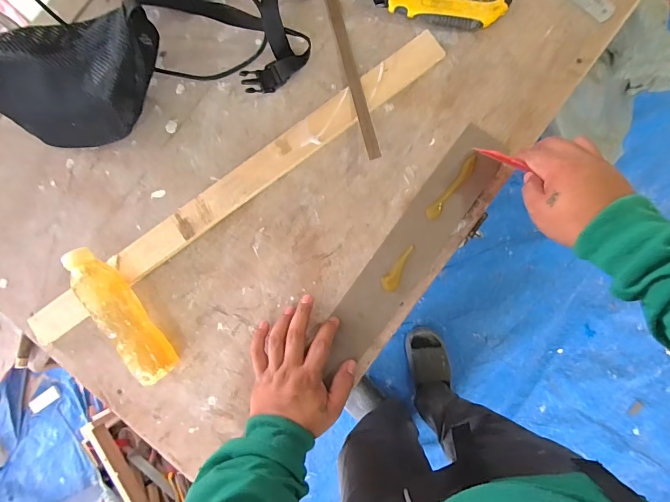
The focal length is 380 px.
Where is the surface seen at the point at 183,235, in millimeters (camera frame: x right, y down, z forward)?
(-190, -19, 488)

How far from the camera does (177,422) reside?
0.485 metres

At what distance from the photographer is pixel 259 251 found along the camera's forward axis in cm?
49.1

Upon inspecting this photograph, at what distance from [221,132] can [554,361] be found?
1.137 m

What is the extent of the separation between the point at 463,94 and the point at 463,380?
927 millimetres

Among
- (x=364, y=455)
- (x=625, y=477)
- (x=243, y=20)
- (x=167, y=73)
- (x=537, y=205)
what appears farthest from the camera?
(x=625, y=477)

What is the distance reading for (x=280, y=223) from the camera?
492 millimetres

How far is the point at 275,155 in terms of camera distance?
1.602 ft

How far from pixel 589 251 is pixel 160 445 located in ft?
1.711

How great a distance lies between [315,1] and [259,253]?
34.1cm

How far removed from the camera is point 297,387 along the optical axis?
0.422m

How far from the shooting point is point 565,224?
1.122 feet

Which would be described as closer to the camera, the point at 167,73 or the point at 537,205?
the point at 537,205

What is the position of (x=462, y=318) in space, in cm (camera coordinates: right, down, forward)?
(39.3, 20.8, 117.0)

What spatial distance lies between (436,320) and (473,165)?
0.792 meters

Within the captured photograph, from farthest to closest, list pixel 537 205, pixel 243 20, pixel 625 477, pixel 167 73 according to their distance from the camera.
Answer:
pixel 625 477 > pixel 167 73 > pixel 243 20 > pixel 537 205

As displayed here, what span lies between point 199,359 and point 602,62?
1.011 metres

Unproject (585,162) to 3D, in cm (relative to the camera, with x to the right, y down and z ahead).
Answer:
(22.8, -8.0, 34.5)

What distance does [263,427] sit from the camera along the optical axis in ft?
1.389

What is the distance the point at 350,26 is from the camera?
500 millimetres

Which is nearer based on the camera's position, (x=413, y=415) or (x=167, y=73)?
(x=167, y=73)

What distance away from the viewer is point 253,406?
1.477 ft

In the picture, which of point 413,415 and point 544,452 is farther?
point 413,415
